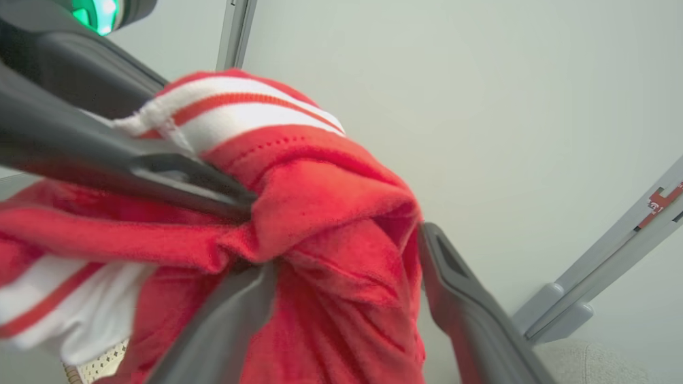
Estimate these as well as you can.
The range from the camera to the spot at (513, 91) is 646mm.
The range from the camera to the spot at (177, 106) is 90mm.
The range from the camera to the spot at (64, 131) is 78mm.
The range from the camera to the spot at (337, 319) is 98mm.
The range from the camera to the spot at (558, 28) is 585mm.
